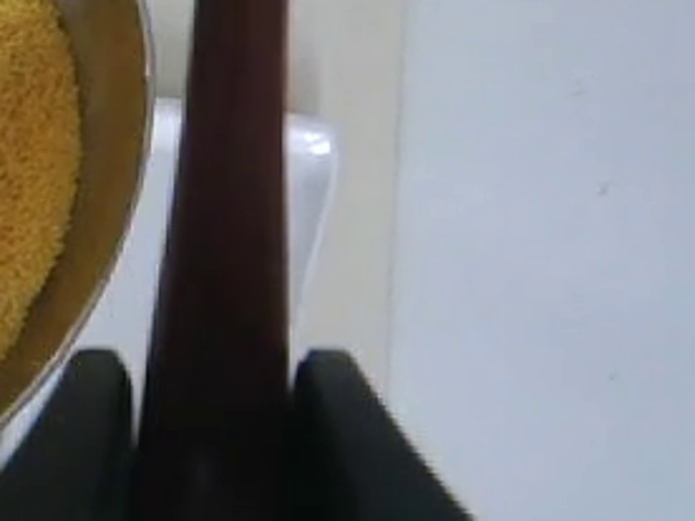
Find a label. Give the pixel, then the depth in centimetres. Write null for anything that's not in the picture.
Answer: null
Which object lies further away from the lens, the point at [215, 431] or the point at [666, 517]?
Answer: I'd go with the point at [666, 517].
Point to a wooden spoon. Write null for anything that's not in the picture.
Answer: [235, 64]
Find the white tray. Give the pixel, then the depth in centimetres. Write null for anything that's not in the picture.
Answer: [310, 184], 56 centimeters
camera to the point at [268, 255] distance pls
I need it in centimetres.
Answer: 10 centimeters, roughly.
